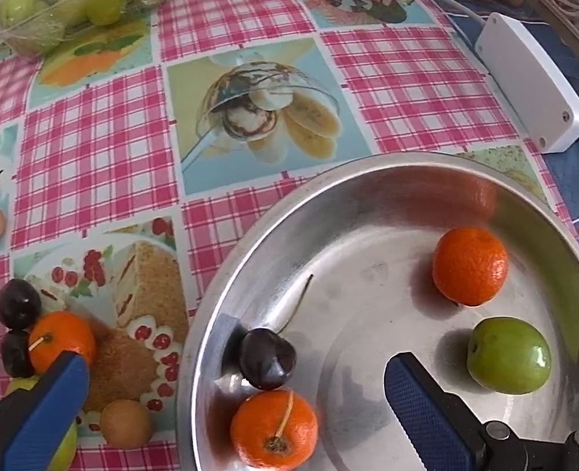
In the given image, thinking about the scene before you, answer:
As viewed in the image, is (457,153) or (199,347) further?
(457,153)

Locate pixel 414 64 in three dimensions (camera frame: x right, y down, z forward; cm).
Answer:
(10.1, -13.2, 24.5)

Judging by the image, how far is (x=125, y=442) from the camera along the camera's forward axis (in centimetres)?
13.1

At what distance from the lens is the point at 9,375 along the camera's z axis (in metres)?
0.139

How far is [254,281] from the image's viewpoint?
0.523ft

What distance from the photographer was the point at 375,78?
9.29 inches

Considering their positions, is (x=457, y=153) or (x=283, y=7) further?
(x=283, y=7)

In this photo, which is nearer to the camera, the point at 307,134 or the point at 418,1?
the point at 307,134

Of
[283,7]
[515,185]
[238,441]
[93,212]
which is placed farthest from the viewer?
[283,7]

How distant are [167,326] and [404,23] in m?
0.301

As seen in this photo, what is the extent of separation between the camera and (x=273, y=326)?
0.558ft

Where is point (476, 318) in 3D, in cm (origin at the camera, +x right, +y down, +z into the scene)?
(10.6, 4.4, 17.6)

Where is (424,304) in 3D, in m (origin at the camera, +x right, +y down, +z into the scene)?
(0.073, 0.036, 0.178)

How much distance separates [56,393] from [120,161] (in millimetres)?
169

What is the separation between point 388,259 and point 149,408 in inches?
5.77

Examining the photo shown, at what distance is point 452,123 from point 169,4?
27.2cm

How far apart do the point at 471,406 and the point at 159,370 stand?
0.167m

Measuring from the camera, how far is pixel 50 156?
0.688ft

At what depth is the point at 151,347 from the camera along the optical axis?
0.549 feet

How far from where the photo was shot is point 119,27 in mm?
264

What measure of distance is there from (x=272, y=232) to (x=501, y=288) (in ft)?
0.452

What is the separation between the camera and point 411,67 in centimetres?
24.3

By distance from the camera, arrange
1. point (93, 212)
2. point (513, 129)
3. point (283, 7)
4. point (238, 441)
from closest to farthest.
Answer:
point (238, 441) → point (93, 212) → point (513, 129) → point (283, 7)
